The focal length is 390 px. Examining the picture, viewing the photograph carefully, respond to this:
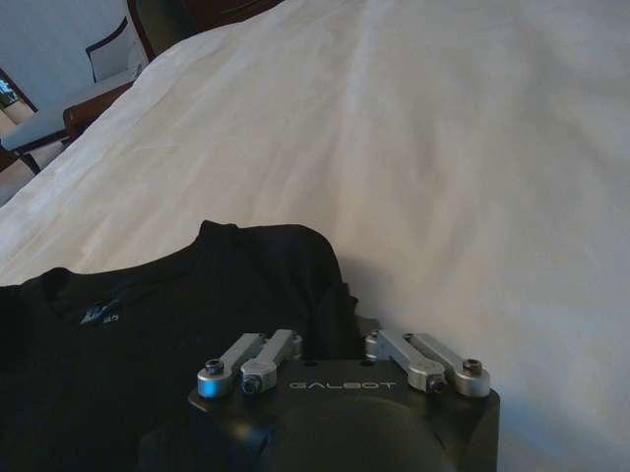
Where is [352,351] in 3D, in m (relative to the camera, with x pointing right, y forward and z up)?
(0.020, 0.187, -0.055)

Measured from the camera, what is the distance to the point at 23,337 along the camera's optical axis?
0.30m

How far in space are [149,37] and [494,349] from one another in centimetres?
283.7

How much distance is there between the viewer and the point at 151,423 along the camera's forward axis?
0.21 m

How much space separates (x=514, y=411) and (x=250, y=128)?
1.289 feet

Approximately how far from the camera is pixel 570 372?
0.530ft

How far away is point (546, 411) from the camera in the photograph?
15.6 centimetres

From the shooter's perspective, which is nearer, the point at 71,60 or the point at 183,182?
the point at 183,182

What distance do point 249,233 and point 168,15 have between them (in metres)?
2.90

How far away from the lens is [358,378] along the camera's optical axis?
0.13 metres

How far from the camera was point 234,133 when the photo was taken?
46.6 centimetres

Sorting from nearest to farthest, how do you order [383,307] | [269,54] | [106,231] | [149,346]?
[383,307], [149,346], [106,231], [269,54]

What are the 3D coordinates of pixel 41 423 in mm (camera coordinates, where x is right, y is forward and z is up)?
(-163, 231, -111)

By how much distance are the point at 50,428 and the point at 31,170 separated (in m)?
4.13

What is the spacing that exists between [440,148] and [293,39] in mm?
500

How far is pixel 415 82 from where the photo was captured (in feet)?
1.21

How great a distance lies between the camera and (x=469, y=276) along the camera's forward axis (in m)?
0.21

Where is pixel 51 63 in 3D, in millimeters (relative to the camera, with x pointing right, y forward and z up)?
(-2275, 3351, 1546)

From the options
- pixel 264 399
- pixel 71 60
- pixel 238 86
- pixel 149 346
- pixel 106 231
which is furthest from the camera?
pixel 71 60

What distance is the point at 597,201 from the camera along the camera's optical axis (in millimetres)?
210

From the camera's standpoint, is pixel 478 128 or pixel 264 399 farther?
pixel 478 128

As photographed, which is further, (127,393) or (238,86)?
(238,86)

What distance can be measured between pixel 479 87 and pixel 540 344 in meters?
0.23
